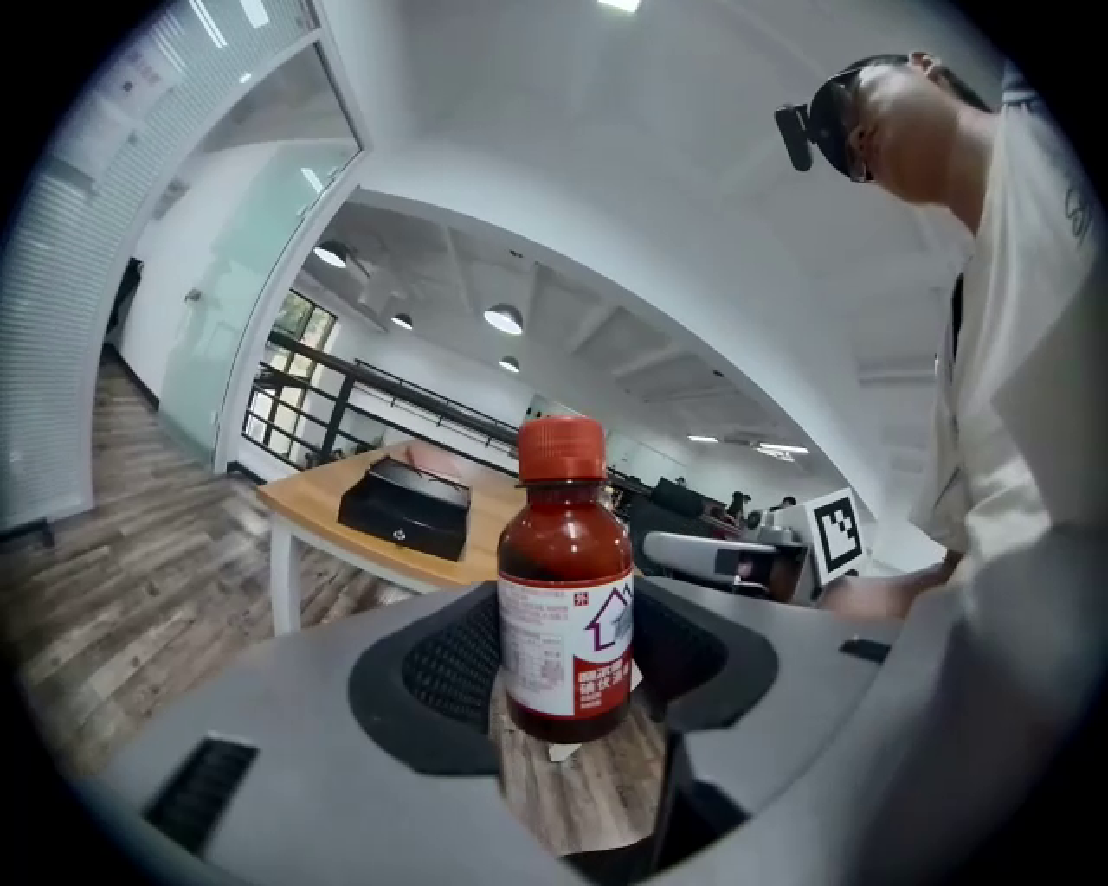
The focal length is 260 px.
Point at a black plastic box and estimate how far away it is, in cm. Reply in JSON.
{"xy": [405, 506], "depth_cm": 51.3}
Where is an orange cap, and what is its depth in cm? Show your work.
Location: (560, 447)
Opposite edges: (520, 450), (603, 446)
Size in pixels = sqrt((603 - 520)^2 + (450 - 446)^2) = 83 px
Physical size: about 3.1 cm
Distance from the camera = focal length * physical size / size in pixels = 260 * 3.1 / 83 = 9.7 cm
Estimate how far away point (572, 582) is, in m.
0.081
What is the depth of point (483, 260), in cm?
390.5
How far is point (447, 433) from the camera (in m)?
6.754
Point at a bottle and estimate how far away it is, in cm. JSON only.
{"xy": [563, 554], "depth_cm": 8.3}
